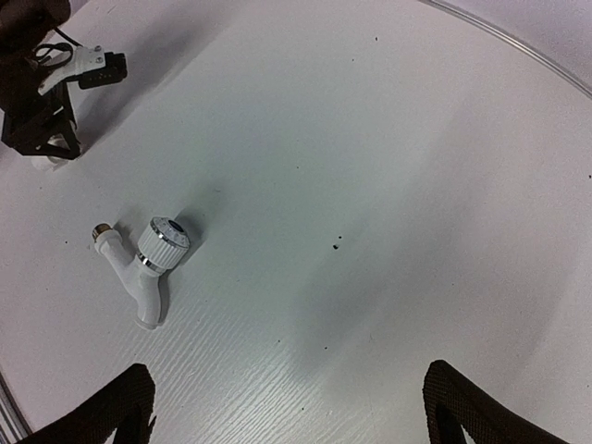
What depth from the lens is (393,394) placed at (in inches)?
7.89

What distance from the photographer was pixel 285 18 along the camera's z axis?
325 mm

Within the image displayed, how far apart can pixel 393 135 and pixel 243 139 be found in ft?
0.44

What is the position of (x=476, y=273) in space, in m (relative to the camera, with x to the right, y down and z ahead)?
(0.143, 0.038, 0.213)

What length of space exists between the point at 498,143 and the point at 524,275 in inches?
4.59

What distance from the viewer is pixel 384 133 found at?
259 mm

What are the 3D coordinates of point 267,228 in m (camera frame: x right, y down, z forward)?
(-0.017, 0.005, 0.254)

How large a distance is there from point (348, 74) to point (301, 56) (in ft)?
0.18

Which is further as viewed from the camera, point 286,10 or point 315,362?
point 286,10

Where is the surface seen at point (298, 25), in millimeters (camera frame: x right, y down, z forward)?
(10, -226, 318)

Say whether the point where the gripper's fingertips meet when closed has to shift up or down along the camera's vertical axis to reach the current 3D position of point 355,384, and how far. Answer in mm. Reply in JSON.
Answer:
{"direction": "down", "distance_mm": 66}

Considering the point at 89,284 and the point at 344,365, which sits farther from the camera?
the point at 89,284

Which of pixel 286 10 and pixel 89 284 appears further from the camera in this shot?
pixel 286 10

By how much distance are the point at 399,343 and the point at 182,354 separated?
6.70 inches

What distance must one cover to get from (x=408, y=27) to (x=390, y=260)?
0.26 m

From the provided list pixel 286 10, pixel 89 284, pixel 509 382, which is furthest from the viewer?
pixel 286 10

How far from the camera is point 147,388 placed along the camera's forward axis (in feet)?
0.30

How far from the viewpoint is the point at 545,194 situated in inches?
8.47

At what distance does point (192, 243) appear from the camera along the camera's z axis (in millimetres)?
263

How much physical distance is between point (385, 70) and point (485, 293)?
8.71 inches

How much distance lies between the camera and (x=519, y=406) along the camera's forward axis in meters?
0.17

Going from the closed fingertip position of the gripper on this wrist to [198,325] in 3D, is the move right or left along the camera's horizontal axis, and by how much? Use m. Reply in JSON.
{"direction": "left", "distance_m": 0.076}

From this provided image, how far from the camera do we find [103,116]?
0.34 metres

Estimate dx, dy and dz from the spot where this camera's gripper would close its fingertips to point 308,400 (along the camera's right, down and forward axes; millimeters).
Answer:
(12, 80, 117)

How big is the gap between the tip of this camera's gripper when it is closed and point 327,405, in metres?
0.14

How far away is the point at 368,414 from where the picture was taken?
0.20m

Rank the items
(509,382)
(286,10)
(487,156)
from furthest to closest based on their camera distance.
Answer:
(286,10)
(487,156)
(509,382)
